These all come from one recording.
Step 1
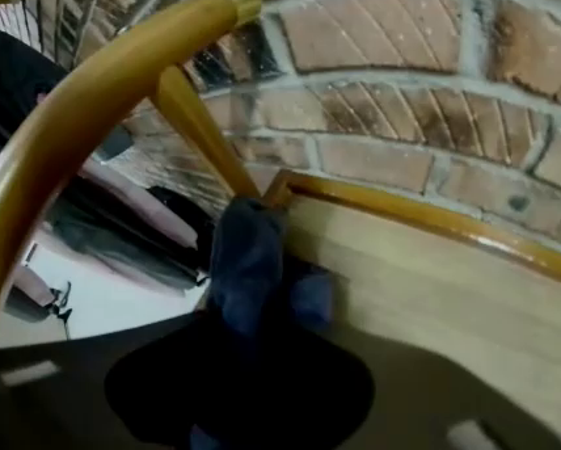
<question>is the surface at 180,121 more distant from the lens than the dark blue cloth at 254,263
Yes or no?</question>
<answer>No</answer>
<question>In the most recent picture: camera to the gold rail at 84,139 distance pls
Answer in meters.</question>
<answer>0.041</answer>
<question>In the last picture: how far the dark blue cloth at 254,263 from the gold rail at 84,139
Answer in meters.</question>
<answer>0.094</answer>
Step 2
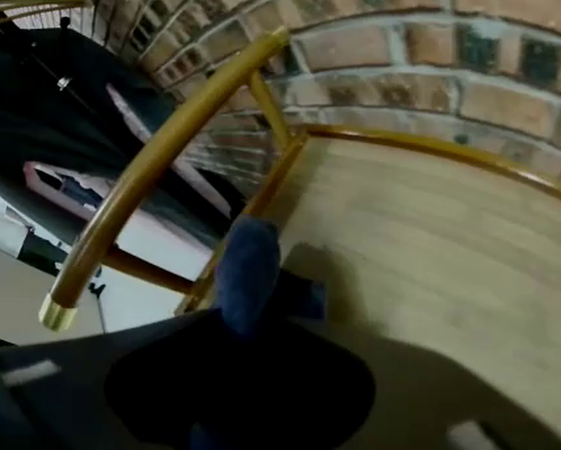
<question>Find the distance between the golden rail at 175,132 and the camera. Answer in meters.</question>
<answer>0.137</answer>
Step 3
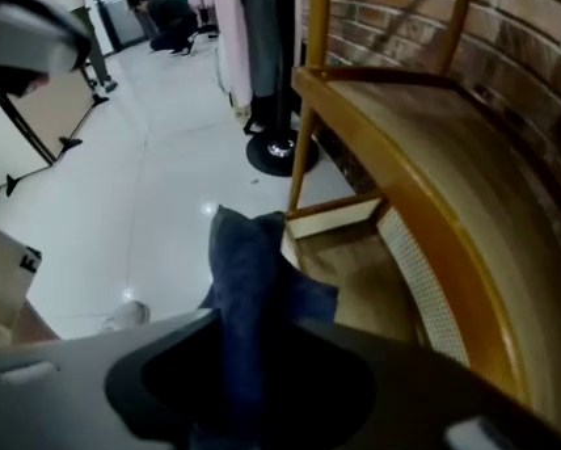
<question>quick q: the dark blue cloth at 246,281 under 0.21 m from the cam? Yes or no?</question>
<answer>Yes</answer>
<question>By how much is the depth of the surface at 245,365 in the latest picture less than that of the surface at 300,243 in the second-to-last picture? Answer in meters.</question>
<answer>0.111</answer>
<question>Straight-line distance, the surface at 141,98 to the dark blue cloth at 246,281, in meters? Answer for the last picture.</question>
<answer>1.783</answer>
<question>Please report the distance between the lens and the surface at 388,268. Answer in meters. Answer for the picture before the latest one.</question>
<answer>0.159</answer>
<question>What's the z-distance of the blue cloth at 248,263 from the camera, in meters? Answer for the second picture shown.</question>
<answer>0.105</answer>
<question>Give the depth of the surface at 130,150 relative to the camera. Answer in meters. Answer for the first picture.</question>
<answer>0.551</answer>
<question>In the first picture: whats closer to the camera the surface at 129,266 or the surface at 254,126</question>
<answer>surface at 254,126</answer>
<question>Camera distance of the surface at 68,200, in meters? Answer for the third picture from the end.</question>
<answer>0.264</answer>
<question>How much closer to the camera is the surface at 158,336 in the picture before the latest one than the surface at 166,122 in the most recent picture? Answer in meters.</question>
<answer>0.849</answer>
